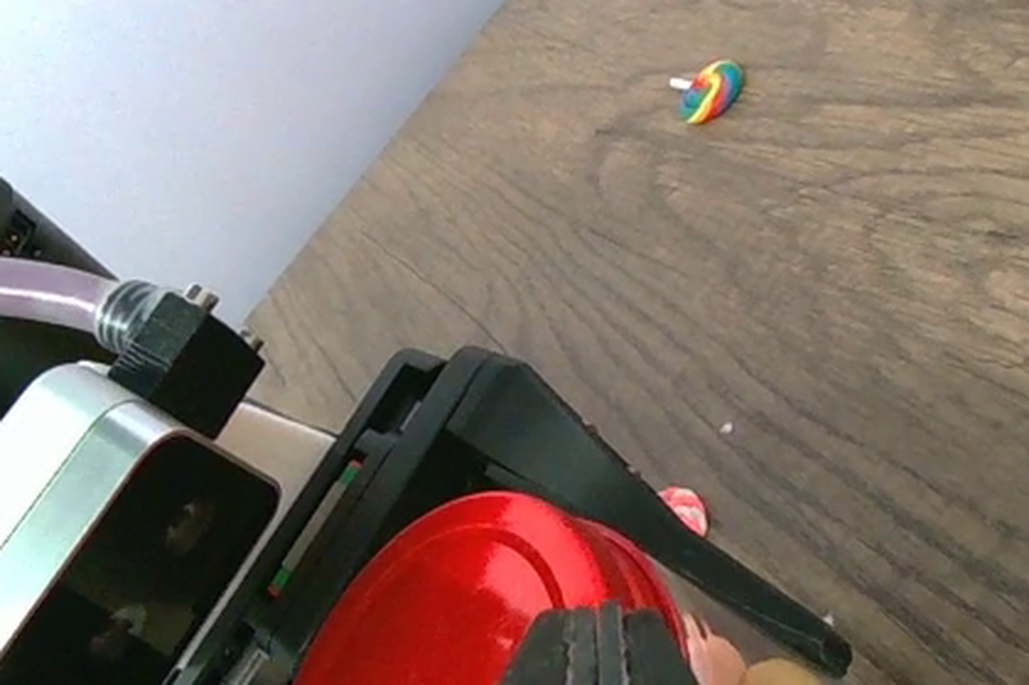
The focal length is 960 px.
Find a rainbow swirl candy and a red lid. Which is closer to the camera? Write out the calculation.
Rainbow swirl candy: pixel (715, 89), depth ≈ 36.3 cm
Red lid: pixel (403, 666), depth ≈ 13.6 cm
Compare the depths: 13.6 < 36.3
Closer: red lid
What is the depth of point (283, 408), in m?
0.490
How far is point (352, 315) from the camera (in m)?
0.491
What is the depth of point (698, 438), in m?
0.282
